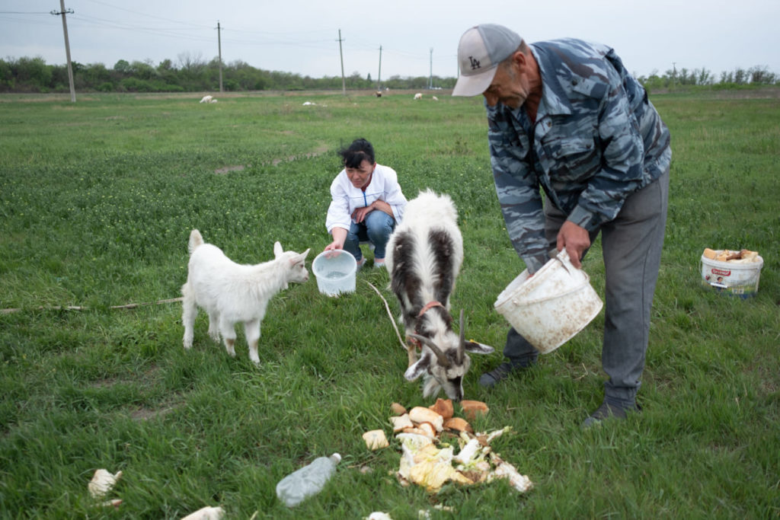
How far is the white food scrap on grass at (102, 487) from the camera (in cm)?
326.0
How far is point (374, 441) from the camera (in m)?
3.555
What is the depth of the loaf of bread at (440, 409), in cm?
378.1
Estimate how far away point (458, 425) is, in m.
3.688
